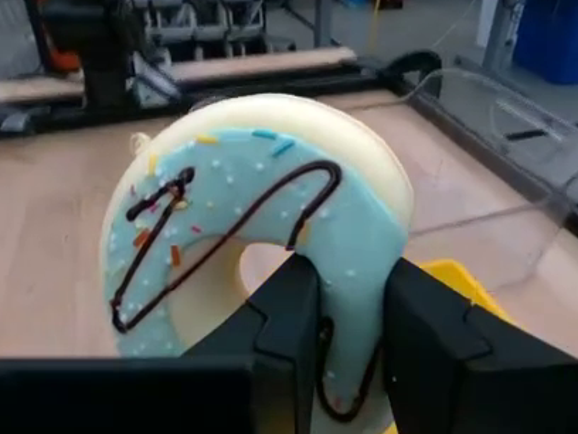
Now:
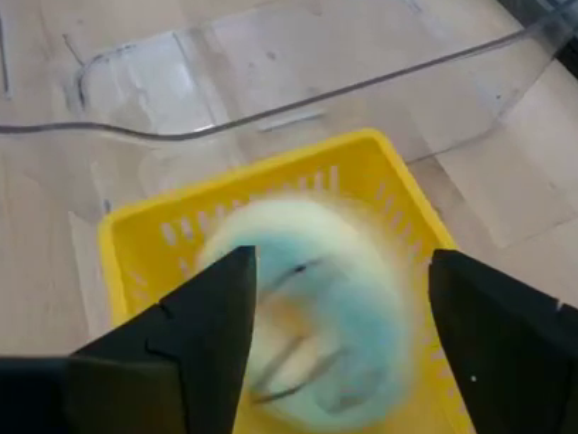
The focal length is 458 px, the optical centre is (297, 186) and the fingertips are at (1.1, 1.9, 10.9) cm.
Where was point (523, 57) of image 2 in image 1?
[538, 225]
